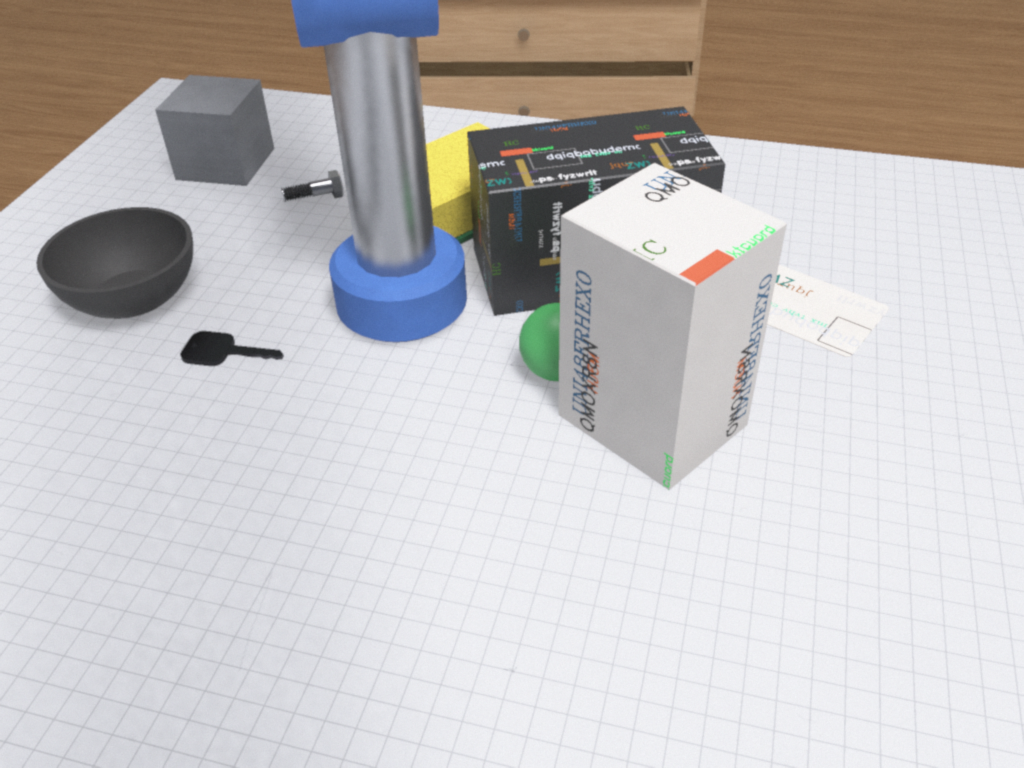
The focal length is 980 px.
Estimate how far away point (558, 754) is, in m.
0.355
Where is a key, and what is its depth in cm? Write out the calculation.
Position in the image: (219, 349)
Edge pixels: (183, 348), (267, 348)
Span in pixels = 267 − 183 = 84 px
Real span ≈ 4.5 cm
Depth = focal length × real span / span in pixels = 980 × 4.5 / 84 = 52.5 cm
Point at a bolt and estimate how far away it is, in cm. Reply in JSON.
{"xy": [316, 188], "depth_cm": 63.2}
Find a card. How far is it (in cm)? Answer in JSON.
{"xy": [822, 312], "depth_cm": 54.0}
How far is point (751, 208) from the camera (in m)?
0.407
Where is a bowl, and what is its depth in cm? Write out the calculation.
Position in the image: (118, 261)
Edge pixels: (40, 275), (192, 253)
Span in pixels = √((192 − 40)² + (275 − 253)²) = 154 px
Real span ≈ 8.3 cm
Depth = focal length × real span / span in pixels = 980 × 8.3 / 154 = 52.8 cm
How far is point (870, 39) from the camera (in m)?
2.769
